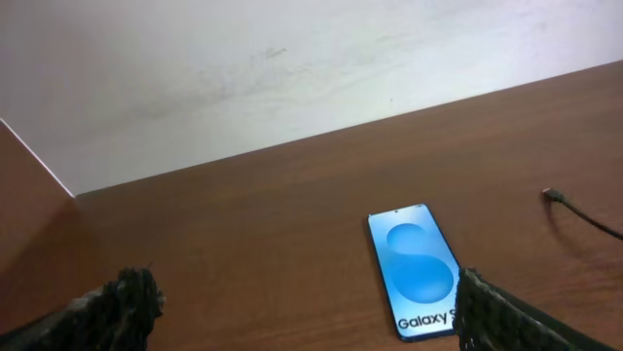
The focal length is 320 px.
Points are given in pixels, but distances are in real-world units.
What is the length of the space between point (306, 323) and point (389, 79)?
0.442 meters

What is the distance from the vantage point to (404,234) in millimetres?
357

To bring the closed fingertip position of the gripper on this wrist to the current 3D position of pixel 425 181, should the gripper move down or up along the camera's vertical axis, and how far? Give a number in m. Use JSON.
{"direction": "up", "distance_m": 0.026}

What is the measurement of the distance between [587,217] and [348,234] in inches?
9.85

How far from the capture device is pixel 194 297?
36.8 centimetres

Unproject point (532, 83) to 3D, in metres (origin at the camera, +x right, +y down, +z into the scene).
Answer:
(0.411, -0.173, 0.584)

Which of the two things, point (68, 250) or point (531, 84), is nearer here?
point (68, 250)

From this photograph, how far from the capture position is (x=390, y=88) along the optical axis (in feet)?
1.914

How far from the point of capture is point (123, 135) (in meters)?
0.619

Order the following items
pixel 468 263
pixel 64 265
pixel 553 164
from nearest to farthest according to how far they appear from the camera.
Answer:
pixel 468 263
pixel 553 164
pixel 64 265

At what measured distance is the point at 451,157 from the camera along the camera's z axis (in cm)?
46.3

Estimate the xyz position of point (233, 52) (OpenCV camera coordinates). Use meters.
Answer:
(-0.136, -0.212, 0.539)

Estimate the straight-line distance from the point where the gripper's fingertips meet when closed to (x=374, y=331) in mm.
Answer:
224

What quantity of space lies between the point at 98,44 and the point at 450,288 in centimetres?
63.1

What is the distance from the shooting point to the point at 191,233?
472 millimetres

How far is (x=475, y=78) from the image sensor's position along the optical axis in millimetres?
579

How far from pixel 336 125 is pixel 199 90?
264 mm

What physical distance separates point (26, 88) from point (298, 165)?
0.510 meters

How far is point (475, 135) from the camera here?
49.4cm

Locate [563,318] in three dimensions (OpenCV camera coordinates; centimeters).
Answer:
(20.3, 11.5, 25.4)

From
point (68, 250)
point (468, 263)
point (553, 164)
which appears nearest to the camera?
point (468, 263)

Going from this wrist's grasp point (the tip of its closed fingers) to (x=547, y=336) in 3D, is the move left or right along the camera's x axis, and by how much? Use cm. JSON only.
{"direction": "right", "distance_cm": 4.7}

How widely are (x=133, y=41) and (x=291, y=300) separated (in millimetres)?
492

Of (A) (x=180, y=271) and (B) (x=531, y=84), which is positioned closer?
(A) (x=180, y=271)

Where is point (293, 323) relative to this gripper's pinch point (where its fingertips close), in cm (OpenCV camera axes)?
(-1.8, 11.1, 21.5)

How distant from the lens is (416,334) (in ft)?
0.872

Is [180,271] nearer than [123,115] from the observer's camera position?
Yes
